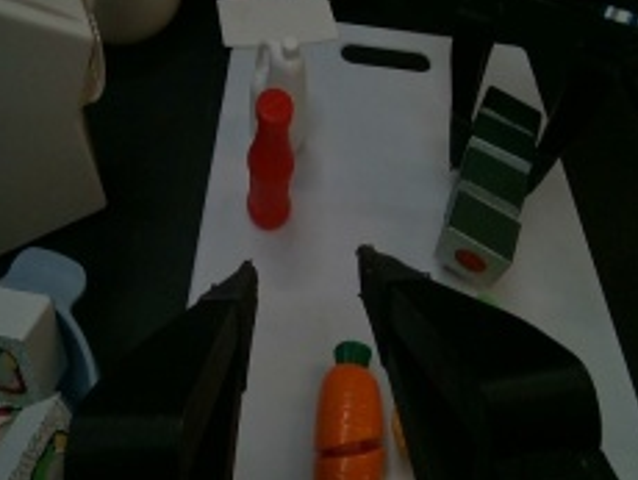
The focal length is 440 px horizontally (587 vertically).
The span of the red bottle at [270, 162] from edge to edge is 29 mm.
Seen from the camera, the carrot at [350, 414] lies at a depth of 222 mm.
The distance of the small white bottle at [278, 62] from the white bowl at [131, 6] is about 157 mm.
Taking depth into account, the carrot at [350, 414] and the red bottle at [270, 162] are 122 mm apart.
